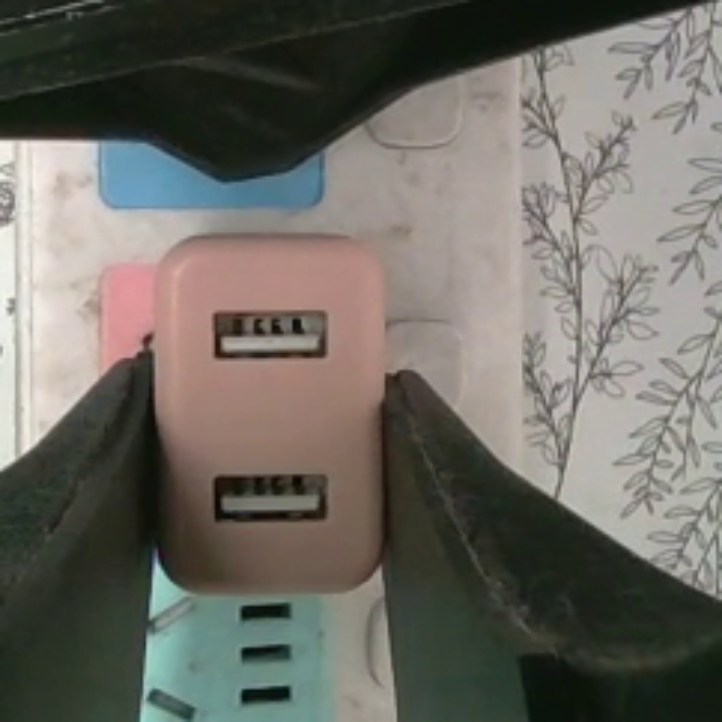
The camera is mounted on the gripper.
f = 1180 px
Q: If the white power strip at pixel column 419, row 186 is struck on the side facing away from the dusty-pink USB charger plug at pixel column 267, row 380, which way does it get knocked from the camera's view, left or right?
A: Left
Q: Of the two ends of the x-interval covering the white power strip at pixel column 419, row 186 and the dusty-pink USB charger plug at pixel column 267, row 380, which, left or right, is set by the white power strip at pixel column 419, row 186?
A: Right
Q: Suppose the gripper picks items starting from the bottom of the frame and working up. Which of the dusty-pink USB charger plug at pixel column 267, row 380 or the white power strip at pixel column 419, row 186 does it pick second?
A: The white power strip
